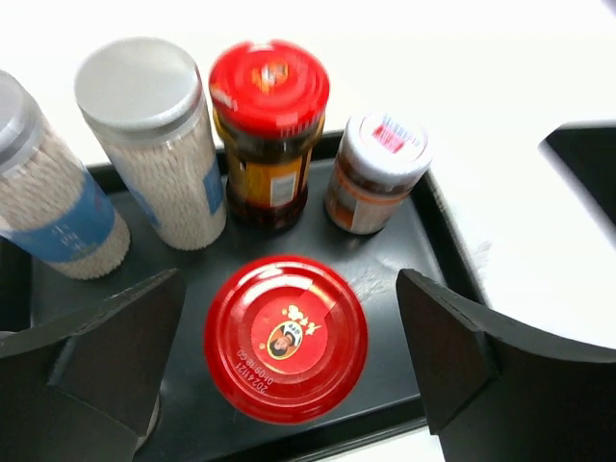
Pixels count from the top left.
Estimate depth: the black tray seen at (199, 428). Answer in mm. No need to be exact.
Looking through the camera, the black tray seen at (199, 428) is about 250 millimetres away.
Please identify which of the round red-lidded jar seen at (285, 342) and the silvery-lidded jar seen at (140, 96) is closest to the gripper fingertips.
Of the silvery-lidded jar seen at (140, 96) and the round red-lidded jar seen at (285, 342), the fingertips are closer to the round red-lidded jar.
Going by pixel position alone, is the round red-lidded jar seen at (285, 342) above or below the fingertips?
In the frame, the round red-lidded jar seen at (285, 342) is below the fingertips.
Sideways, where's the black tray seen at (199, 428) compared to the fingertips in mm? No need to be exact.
Relative to the jaws, the side-to-side position of the black tray seen at (199, 428) is 63 millimetres left.
